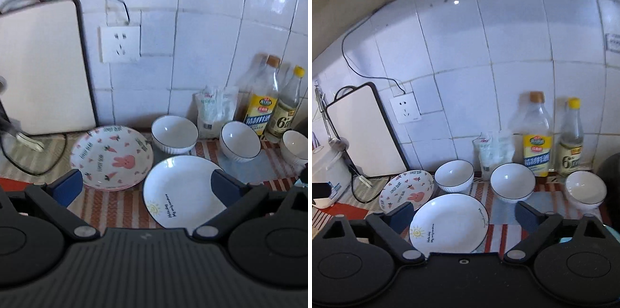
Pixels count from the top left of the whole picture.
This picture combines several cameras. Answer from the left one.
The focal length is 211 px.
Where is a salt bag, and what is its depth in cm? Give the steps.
Position in the image: (214, 109)
Edges: (216, 87), (216, 137)
Apparent size = 137 - 87 = 50 px
True size ≈ 13.6 cm
Depth = focal length · true size / apparent size = 211 · 13.6 / 50 = 57.4 cm
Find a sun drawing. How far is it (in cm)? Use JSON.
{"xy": [154, 208], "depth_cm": 39.9}
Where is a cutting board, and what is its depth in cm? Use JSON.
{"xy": [36, 67], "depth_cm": 44.5}
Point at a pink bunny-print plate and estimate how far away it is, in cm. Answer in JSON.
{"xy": [112, 158], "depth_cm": 50.7}
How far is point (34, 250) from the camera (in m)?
0.047
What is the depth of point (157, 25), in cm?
42.6
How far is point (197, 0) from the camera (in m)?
0.389
